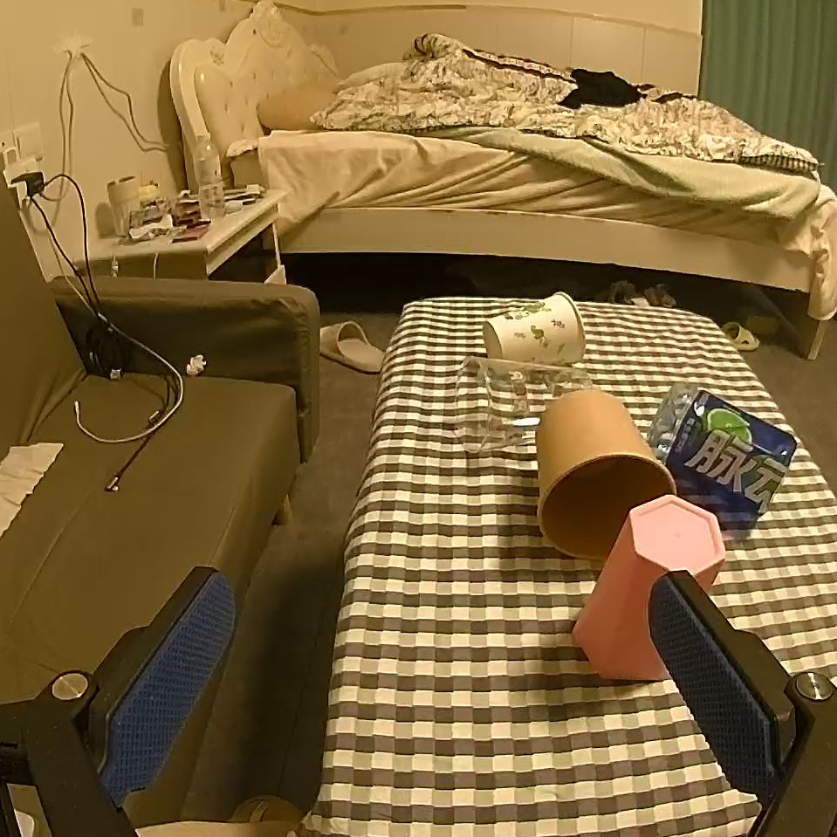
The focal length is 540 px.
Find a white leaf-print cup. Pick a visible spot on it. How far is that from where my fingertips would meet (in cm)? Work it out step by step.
Where the fingertips would meet: at (438, 565), depth ≈ 13.1 cm
White leaf-print cup: at (537, 330), depth ≈ 47.8 cm
Forward = object depth − fingertip depth = 47.8 − 13.1 = 34.7 cm
Right of the fingertips ≈ 8.9 cm
Down from the fingertips ≈ -12.1 cm
Distance = √(forward² + right² + down²) = √(34.7² + 8.9² + (-12.1)²) = 37.8 cm
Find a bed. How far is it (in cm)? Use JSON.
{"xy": [531, 177], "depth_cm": 137.6}
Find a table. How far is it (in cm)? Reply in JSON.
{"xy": [461, 701], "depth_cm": 26.0}
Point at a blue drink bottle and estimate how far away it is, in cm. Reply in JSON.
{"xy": [727, 456], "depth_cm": 34.5}
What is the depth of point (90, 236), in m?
1.053
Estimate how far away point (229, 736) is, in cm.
67.9
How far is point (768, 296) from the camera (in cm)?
181.8
